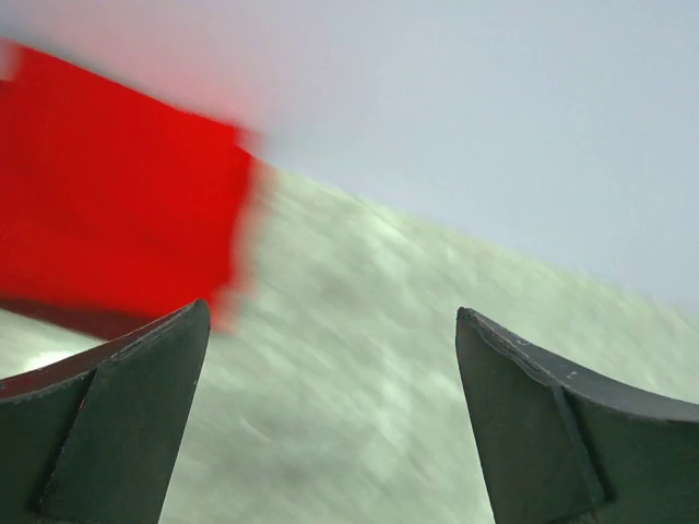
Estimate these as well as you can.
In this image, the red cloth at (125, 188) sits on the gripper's left.
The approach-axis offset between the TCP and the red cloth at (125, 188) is 8.6 inches.
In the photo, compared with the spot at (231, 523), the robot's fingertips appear higher.
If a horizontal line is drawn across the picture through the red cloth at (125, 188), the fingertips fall below it.
